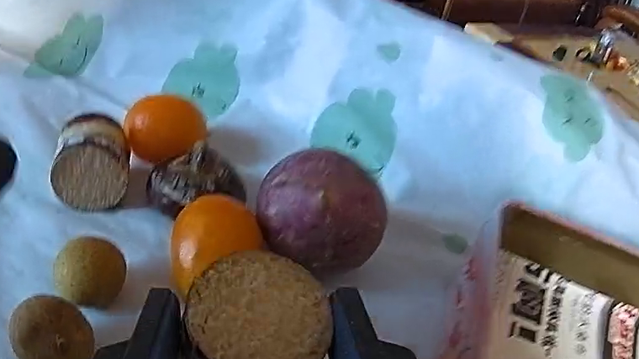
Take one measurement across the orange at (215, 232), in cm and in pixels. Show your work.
Actual size ≈ 3.3 cm
Edge pixels: (170, 259), (250, 212)
Apparent size = √((250 − 170)² + (259 − 212)²) = 93 px
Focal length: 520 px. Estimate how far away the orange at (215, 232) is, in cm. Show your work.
Distance from the camera = focal length × actual size / apparent size = 520 × 3.3 / 93 = 18.5 cm
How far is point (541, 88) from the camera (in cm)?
25.0
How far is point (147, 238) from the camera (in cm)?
21.2
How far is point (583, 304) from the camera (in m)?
0.192
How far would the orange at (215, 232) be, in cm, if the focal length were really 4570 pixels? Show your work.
Distance from the camera = focal length × actual size / apparent size = 4570 × 3.3 / 93 = 162.2 cm
